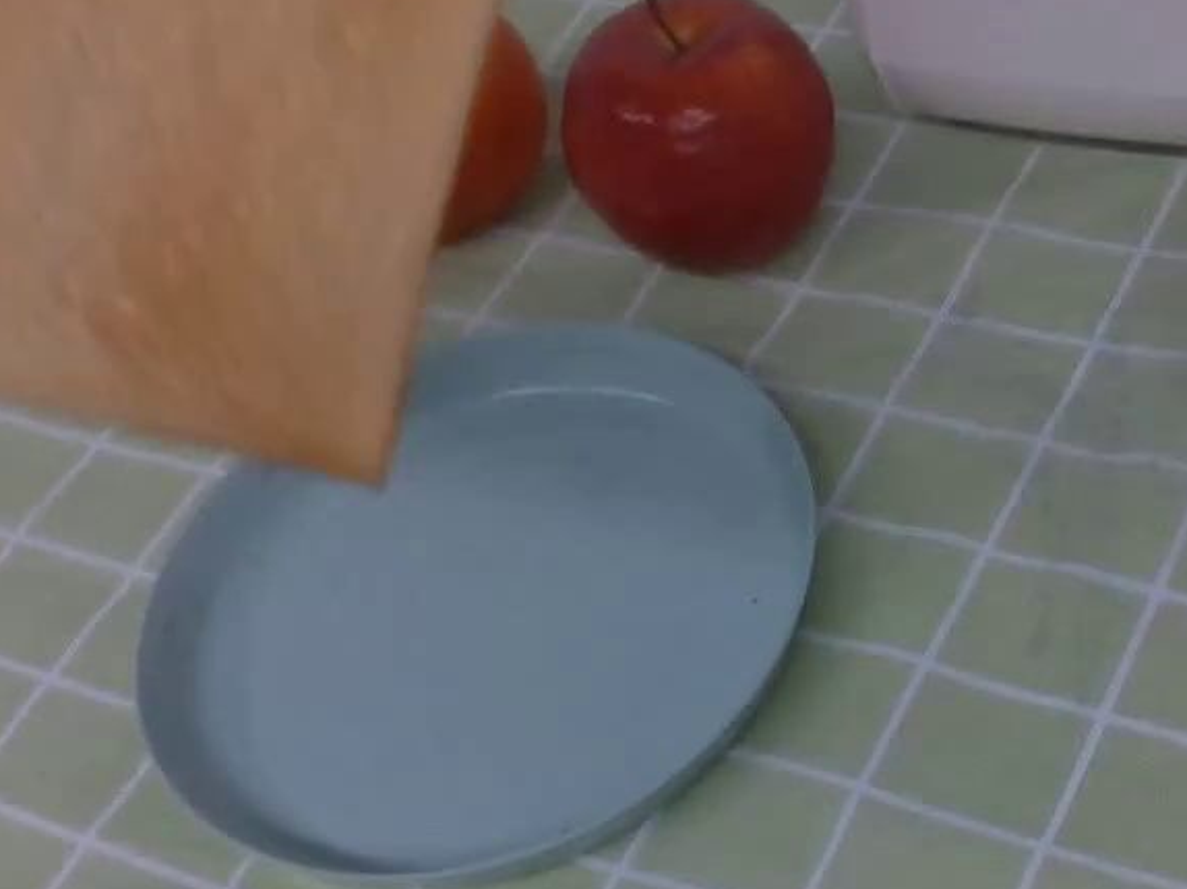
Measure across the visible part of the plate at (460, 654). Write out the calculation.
Physical size ≈ 18.7 cm
Opposite edges: (186, 801), (790, 429)
Size in pixels = sqrt((790 - 186)^2 + (801 - 429)^2) = 709 px
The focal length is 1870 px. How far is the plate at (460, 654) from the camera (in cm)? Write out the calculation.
Depth = focal length * physical size / size in pixels = 1870 * 18.7 / 709 = 49.3 cm
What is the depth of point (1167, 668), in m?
0.461
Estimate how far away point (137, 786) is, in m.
0.508
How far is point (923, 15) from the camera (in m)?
0.538
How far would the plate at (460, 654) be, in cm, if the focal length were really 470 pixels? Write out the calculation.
Depth = focal length * physical size / size in pixels = 470 * 18.7 / 709 = 12.4 cm
